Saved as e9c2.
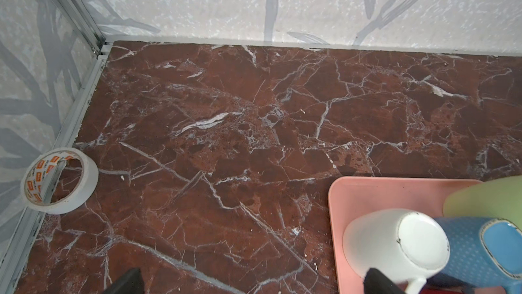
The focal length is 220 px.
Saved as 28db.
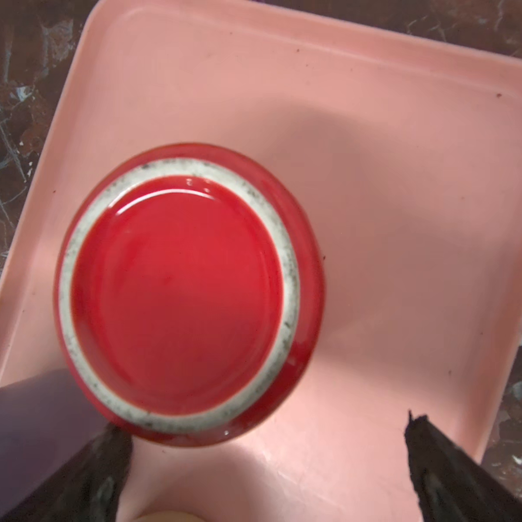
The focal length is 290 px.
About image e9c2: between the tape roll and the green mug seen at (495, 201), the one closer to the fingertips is the green mug.
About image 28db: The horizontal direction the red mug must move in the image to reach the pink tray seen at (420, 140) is right.
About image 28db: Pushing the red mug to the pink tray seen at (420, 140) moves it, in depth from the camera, farther
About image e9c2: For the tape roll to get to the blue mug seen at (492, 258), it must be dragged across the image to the right.
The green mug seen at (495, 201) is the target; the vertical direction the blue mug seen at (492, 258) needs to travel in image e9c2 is up.
